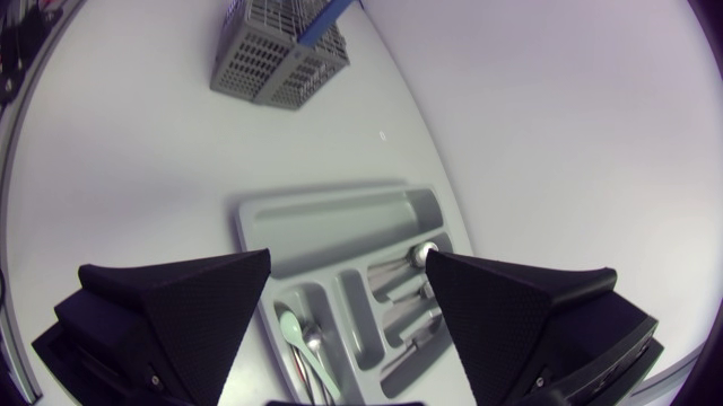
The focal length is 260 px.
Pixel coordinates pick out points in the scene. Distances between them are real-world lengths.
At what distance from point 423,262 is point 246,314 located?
37.9 centimetres

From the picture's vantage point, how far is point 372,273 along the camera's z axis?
349mm

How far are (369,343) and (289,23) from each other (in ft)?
1.277

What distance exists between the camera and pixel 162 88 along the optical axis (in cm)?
23.0

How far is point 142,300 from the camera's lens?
0.119ft

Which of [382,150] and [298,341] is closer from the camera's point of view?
[298,341]

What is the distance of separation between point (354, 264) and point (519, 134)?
22.45 inches

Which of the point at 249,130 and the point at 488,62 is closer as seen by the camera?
the point at 249,130

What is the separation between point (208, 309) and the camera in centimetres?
6.1

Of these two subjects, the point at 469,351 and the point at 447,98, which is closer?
the point at 469,351

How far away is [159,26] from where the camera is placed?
242 millimetres

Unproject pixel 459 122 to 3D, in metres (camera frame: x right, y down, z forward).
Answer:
(0.312, -0.196, 0.678)

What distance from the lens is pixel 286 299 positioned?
0.819ft

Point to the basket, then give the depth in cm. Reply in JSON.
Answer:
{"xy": [271, 51], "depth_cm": 24.4}

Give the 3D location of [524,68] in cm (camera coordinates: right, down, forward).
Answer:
(46.9, -33.0, 52.0)

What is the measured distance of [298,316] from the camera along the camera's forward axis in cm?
24.9

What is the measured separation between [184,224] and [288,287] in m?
0.118

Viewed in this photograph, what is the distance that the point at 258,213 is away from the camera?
24.1 cm
